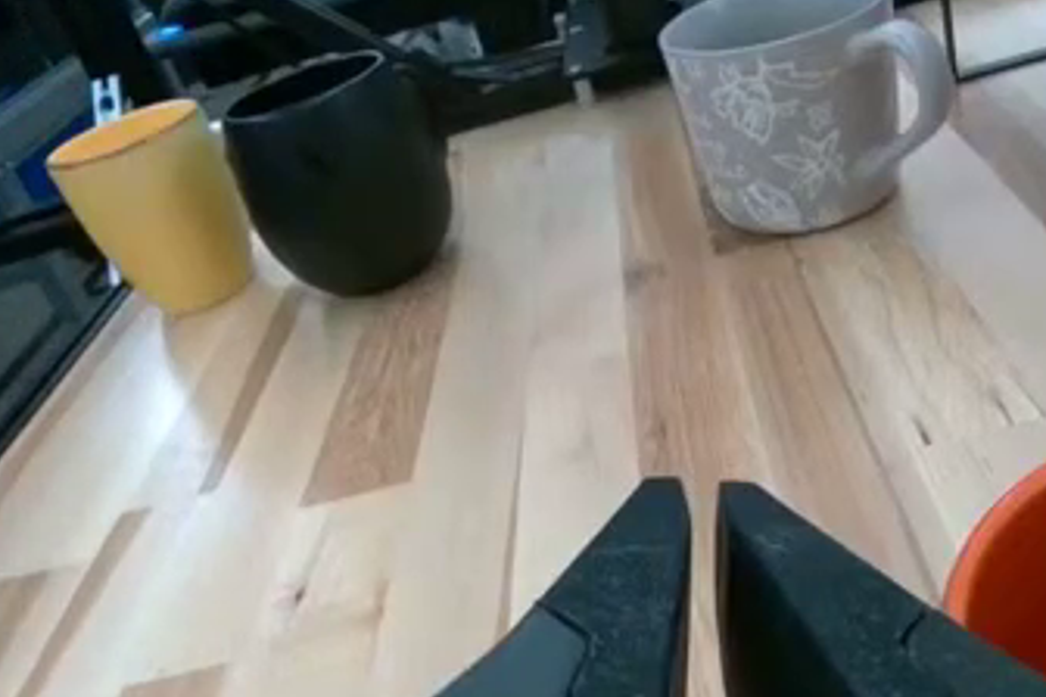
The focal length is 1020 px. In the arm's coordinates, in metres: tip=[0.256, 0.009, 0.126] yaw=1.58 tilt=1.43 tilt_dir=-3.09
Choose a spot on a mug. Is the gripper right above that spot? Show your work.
Mug: at (786, 51)
Going straight down, the gripper lands: below the picture
Gap right in the picture ≈ 0.051 m
Gap up in the picture ≈ 0.330 m
Picture right, in the arm's axes = (cos(yaw), sin(yaw)) = (cos(1.58), sin(1.58)) = (-0.009, 1.000)
Picture up, in the arm's axes = (-sin(yaw), cos(yaw)) = (-1.000, -0.009)
Move = gap right · picture right + gap up · picture up = 0.051 · (-0.009, 1.000) + 0.330 · (-1.000, -0.009) = (-0.330, 0.048) m
New position = tip + move = (0.256, 0.009) + (-0.330, 0.048) = (-0.074, 0.057) m
Distance to move = √((-0.330)² + 0.048²) = 0.333 m
Lined up (within 0.02 m)? 0.333 ≥ 0.02, so no
